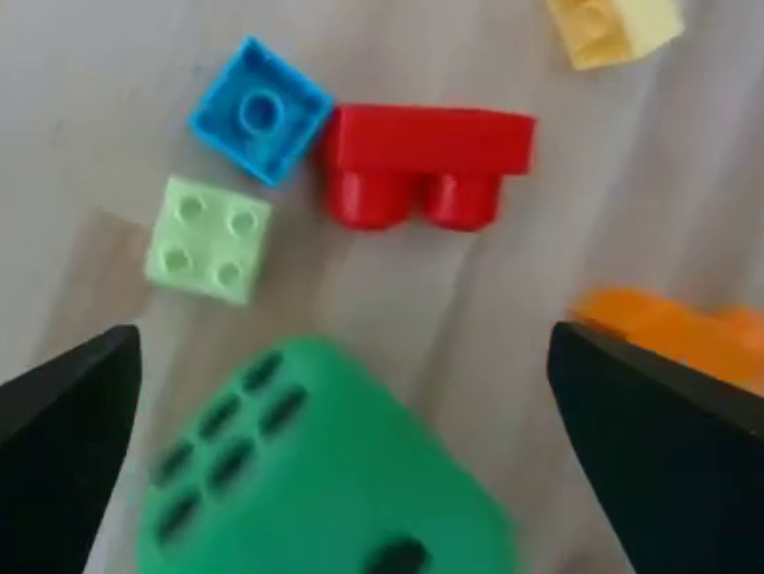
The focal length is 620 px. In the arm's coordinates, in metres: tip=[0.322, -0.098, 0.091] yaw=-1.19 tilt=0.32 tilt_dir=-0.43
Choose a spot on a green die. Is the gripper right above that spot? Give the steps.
Green die: pixel (317, 465)
Spot straight below the gripper: (263, 268)
Error right in the picture ≈ 0.003 m
Error up in the picture ≈ -0.038 m
Picture right, in the arm's axes = (cos(yaw), sin(yaw)) = (cos(-1.19), sin(-1.19)) = (0.372, -0.928)
Picture up, in the arm's axes = (-sin(yaw), cos(yaw)) = (0.928, 0.372)
Move = error right * picture right + error up * picture up = 0.003 * (0.372, -0.928) + (-0.038) * (0.928, 0.372) = (-0.034, -0.017) m
Goal = tip + move = (0.322, -0.098) + (-0.034, -0.017) = (0.288, -0.115) m
Length of the move = sqrt((-0.034)^2 + (-0.017)^2) = 0.038 m
Lined up (within 0.02 m)? 0.038 >= 0.02, so no
